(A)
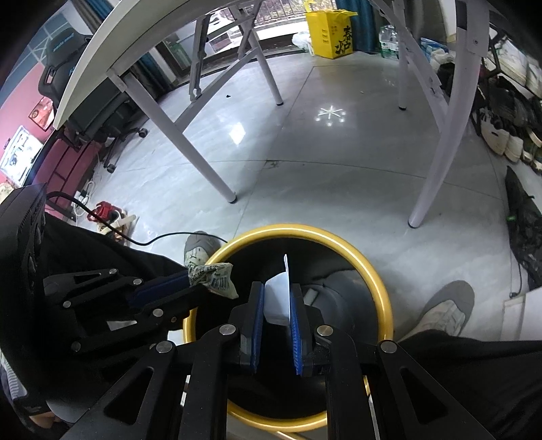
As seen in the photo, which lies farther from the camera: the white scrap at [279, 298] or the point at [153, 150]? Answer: point at [153, 150]
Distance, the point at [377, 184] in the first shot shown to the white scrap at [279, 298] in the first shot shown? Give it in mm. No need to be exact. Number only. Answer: 472
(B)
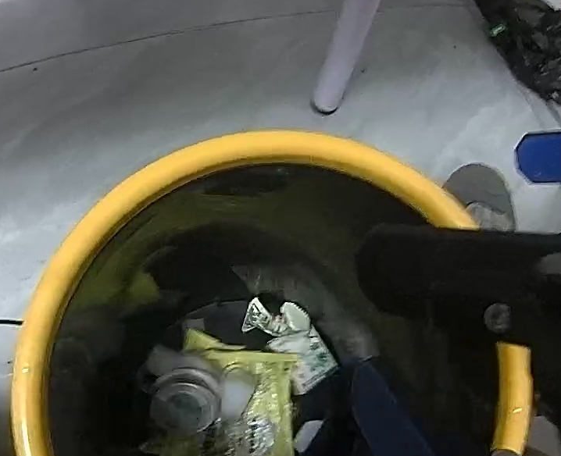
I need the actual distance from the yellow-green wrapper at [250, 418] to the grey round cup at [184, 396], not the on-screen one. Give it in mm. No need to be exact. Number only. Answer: 60
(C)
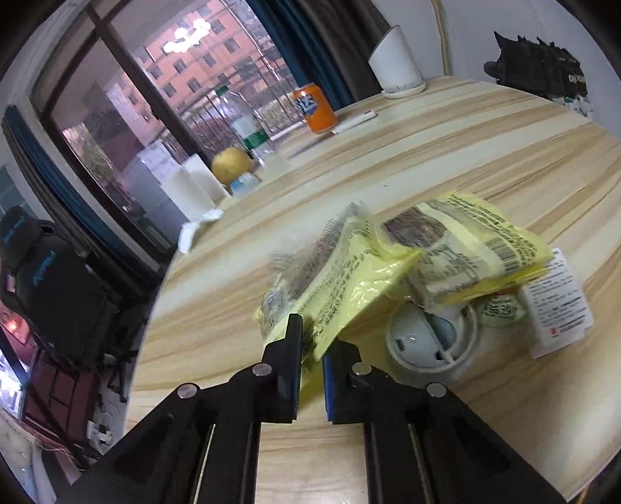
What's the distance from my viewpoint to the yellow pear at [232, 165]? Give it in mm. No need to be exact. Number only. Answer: 470
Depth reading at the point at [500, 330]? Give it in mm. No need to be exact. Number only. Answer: 96
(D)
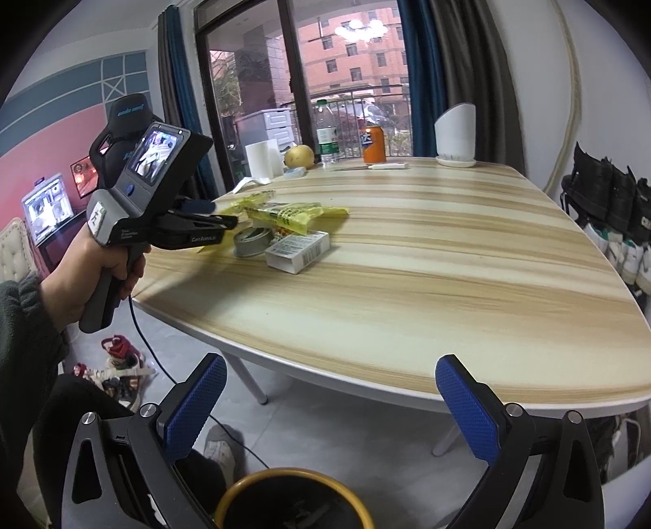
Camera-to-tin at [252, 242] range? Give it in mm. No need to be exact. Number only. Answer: 264
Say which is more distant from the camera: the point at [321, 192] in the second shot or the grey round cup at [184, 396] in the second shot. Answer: grey round cup at [184, 396] in the second shot
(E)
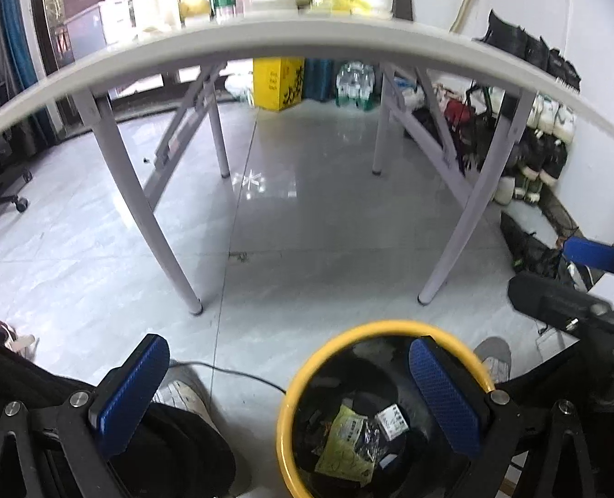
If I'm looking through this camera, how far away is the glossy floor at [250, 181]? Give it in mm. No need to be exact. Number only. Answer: 855
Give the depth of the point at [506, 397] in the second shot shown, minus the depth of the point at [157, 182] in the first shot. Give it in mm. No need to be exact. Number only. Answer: -609
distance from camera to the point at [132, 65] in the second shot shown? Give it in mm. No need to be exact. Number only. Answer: 517
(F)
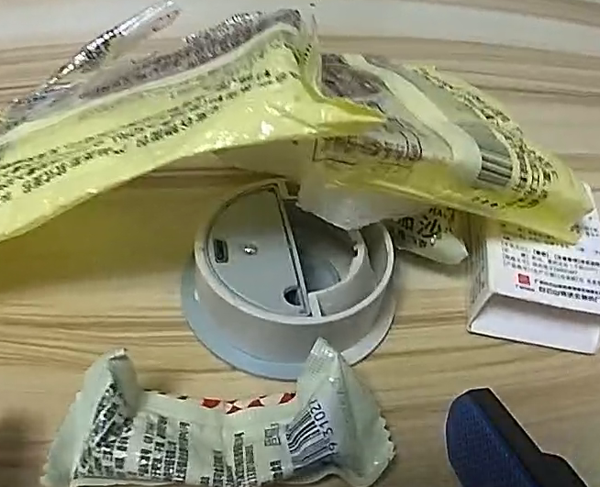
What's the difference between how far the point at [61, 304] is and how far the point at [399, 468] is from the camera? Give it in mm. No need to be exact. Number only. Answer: 21
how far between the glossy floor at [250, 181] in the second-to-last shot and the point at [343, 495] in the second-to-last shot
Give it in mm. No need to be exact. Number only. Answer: 844
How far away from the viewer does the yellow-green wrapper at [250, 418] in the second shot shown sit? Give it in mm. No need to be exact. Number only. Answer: 375
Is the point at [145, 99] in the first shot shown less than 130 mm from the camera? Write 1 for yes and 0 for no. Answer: 0
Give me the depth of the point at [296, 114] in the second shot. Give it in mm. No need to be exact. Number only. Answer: 529
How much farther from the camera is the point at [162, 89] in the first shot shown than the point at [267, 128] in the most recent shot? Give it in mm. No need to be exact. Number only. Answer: 1408
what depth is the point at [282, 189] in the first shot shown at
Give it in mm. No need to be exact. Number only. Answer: 565
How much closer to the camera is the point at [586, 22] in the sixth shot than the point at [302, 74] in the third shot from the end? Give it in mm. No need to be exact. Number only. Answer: 966
